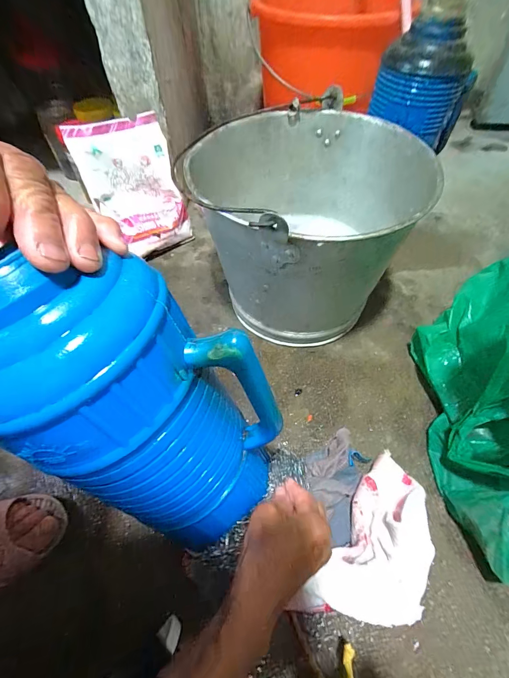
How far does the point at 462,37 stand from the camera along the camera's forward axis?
39.8 cm

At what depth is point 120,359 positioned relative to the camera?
0.482 feet

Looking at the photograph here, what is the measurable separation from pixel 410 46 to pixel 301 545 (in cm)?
58.2

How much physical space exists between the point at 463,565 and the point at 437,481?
0.282 ft

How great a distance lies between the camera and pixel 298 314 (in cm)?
42.9

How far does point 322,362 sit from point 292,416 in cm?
10.0

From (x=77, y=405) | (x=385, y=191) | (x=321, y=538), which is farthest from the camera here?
(x=385, y=191)

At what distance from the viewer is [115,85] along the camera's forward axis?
50.4cm

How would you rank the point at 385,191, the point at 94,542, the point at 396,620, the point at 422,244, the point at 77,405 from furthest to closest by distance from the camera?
the point at 422,244 > the point at 385,191 > the point at 94,542 > the point at 396,620 > the point at 77,405

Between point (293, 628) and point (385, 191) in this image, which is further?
point (385, 191)

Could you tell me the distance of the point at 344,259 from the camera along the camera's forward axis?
33.3cm

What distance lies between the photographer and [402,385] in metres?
0.467

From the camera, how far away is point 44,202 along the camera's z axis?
0.435 ft

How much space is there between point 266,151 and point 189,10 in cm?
53.5

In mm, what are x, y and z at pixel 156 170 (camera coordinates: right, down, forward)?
(-170, -294, 555)

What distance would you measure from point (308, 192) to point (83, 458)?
0.527 metres

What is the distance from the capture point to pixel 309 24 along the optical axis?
51.5 cm

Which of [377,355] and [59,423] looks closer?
[59,423]

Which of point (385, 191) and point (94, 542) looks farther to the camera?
point (385, 191)

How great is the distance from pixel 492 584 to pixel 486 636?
0.047 metres

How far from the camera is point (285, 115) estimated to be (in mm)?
458

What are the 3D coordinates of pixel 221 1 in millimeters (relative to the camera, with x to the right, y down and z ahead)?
(-74, -763, 718)

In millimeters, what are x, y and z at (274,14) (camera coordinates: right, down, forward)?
(32, -531, 521)
